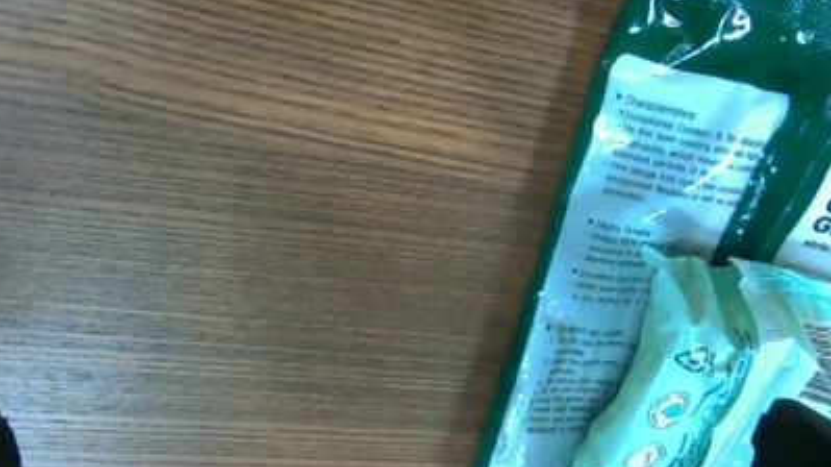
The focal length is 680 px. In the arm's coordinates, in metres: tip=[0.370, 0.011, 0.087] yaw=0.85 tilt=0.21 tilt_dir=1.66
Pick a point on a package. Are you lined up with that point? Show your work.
Package: pixel (819, 88)
Spot straight below the gripper: (347, 218)
Offset right in the image ≈ 0.130 m
Offset up in the image ≈ 0.036 m
Image right, in the arm's axes = (cos(yaw), sin(yaw)) = (cos(0.85), sin(0.85)) = (0.660, 0.751)
Image up, in the arm's axes = (-sin(yaw), cos(yaw)) = (-0.751, 0.660)
Move = offset right * image right + offset up * image up = 0.130 * (0.660, 0.751) + 0.036 * (-0.751, 0.660) = (0.059, 0.121) m
New position = tip + move = (0.370, 0.011) + (0.059, 0.121) = (0.429, 0.132) m
Distance to move = sqrt(0.059^2 + 0.121^2) = 0.135 m
Lined up (within 0.02 m)? 0.135 >= 0.02, so no
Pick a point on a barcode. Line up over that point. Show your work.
Barcode: pixel (827, 388)
Spot straight below the gripper: (347, 218)
Offset right in the image ≈ 0.128 m
Offset up in the image ≈ -0.043 m
Image right, in the arm's axes = (cos(yaw), sin(yaw)) = (cos(0.85), sin(0.85)) = (0.660, 0.751)
Image up, in the arm's axes = (-sin(yaw), cos(yaw)) = (-0.751, 0.660)
Move = offset right * image right + offset up * image up = 0.128 * (0.660, 0.751) + (-0.043) * (-0.751, 0.660) = (0.117, 0.068) m
New position = tip + move = (0.370, 0.011) + (0.117, 0.068) = (0.487, 0.079) m
Distance to move = sqrt(0.117^2 + 0.068^2) = 0.135 m
Lined up to begin with (within 0.02 m)? 0.135 >= 0.02, so no
